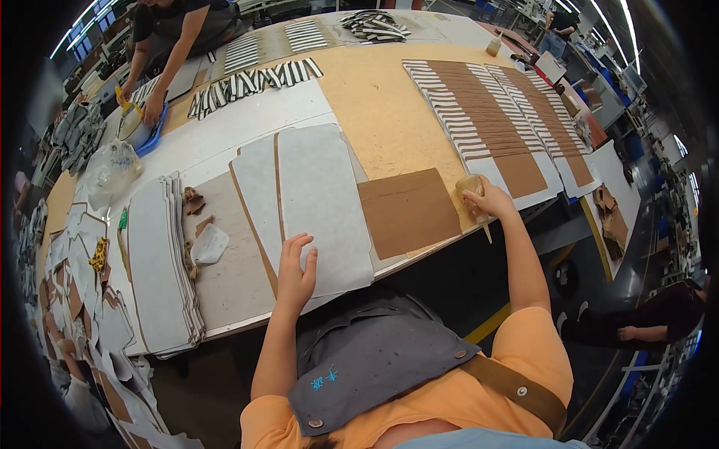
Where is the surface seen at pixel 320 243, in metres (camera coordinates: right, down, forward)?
(-0.092, 0.053, 0.465)

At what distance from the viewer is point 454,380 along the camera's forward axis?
0.19 meters

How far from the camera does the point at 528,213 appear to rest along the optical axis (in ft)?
4.34

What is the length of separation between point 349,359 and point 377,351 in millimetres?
40

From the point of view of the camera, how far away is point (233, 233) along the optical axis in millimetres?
460

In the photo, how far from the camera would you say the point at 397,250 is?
474 mm

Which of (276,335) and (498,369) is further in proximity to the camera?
(276,335)

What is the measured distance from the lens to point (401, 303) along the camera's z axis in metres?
0.52

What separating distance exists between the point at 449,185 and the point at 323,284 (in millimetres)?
375

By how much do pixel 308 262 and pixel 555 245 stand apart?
1.32 meters

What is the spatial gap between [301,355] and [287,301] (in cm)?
19.4

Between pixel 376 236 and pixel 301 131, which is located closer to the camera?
pixel 376 236

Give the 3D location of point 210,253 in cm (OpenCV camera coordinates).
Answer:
(-34.5, 8.2, 42.6)

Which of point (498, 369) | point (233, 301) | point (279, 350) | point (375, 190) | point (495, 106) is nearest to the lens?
point (498, 369)

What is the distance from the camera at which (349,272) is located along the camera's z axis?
44.7 centimetres

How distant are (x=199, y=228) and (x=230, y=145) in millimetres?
244

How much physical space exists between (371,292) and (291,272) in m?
0.30

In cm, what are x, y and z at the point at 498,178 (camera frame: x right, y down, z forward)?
(37.1, -10.9, 56.0)

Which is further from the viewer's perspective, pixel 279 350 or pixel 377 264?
pixel 377 264

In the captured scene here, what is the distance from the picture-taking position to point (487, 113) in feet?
2.13

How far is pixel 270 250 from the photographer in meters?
0.45

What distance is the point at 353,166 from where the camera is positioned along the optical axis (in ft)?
1.77

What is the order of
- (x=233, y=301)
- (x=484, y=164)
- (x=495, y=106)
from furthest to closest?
1. (x=495, y=106)
2. (x=484, y=164)
3. (x=233, y=301)
